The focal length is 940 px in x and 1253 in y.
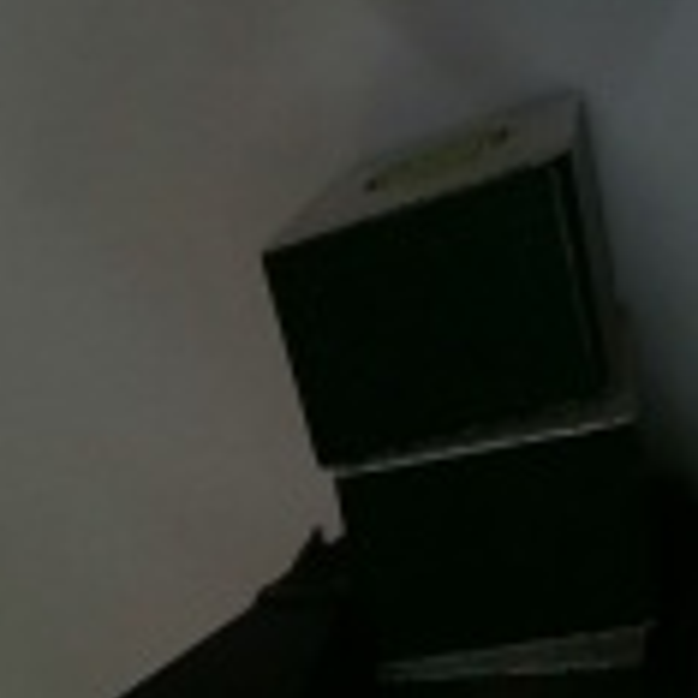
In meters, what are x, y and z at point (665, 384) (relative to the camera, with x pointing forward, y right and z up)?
(0.136, 0.048, -0.004)

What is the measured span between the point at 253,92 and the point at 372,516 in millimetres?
56

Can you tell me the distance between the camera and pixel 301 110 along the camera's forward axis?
0.143m

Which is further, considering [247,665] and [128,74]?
[128,74]

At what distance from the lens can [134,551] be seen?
0.176 metres

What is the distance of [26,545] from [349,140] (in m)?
0.090

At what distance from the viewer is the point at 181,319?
6.27 inches

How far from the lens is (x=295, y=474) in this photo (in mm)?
160

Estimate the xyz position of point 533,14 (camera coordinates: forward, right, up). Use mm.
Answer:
(129, 26, 35)

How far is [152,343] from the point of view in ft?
0.533

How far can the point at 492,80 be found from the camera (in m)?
0.133

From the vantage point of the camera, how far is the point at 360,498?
0.374 ft

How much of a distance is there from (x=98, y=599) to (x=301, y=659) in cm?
9.4

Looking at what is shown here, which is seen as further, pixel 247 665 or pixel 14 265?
pixel 14 265

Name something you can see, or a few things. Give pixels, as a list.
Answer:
- roll [468,360]

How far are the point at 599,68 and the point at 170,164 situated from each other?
0.067 meters

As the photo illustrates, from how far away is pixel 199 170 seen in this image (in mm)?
151
